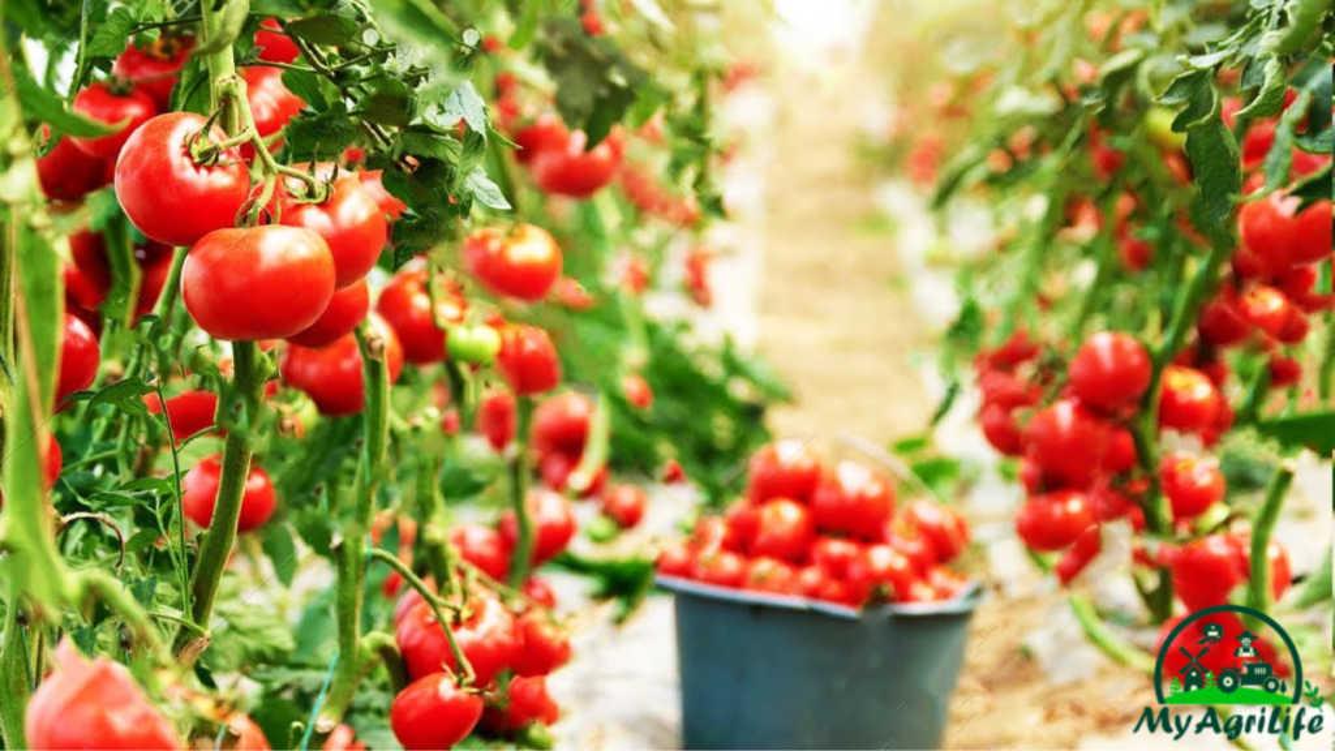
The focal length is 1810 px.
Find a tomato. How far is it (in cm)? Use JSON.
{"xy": [258, 282], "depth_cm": 103.1}
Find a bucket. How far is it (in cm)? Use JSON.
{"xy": [814, 669], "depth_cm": 165.6}
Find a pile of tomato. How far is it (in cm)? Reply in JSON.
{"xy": [823, 535], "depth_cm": 177.4}
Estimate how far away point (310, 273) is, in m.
1.045
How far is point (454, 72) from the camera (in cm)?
106.0
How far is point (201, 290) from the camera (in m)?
1.040
